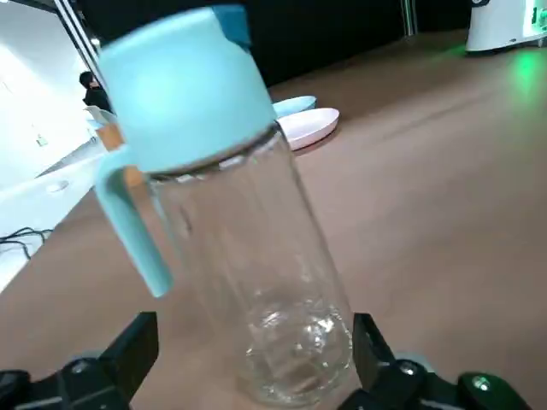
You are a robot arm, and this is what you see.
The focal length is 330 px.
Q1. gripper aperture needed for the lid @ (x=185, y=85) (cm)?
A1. 5.8 cm wide.

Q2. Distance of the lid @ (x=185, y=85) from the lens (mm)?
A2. It's roughly 119 mm from the lens.

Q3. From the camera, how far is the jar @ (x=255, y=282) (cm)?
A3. Looks like 15.1 cm.

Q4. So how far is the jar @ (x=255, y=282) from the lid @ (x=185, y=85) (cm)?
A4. roughly 8.7 cm

